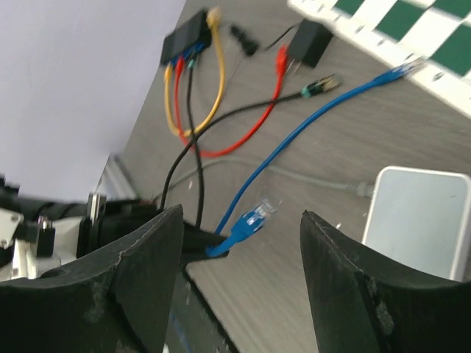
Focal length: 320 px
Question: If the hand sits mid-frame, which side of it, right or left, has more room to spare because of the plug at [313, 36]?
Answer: left

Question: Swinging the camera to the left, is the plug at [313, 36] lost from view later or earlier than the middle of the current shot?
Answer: earlier

